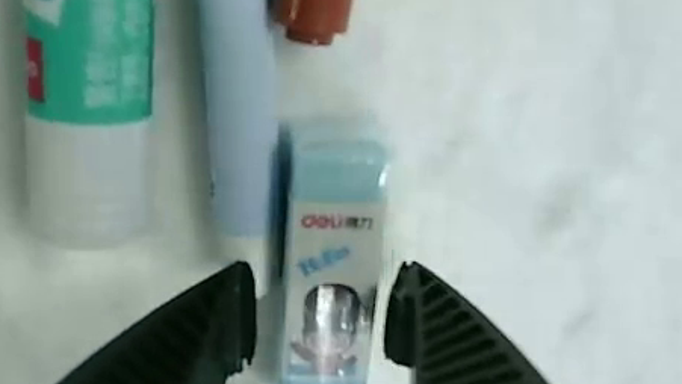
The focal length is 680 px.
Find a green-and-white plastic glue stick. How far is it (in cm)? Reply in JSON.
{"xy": [86, 6], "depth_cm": 12.0}
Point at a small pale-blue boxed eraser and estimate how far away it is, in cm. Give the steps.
Pixel: (331, 280)
Edges: (281, 283), (376, 288)
Apparent size = sqrt((376 - 281)^2 + (288 - 283)^2) = 95 px
True size ≈ 2.0 cm
Distance = focal length * true size / apparent size = 680 * 2.0 / 95 = 14.3 cm
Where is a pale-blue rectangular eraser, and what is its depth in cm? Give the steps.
Pixel: (331, 189)
Edges: (281, 282), (376, 287)
Apparent size = sqrt((376 - 281)^2 + (287 - 282)^2) = 95 px
True size ≈ 2.0 cm
Distance = focal length * true size / apparent size = 680 * 2.0 / 95 = 14.3 cm
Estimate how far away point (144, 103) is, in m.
0.13
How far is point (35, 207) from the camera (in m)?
0.14
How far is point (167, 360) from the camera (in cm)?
10.5
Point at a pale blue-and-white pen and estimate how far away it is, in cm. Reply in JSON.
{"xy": [238, 53], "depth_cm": 13.1}
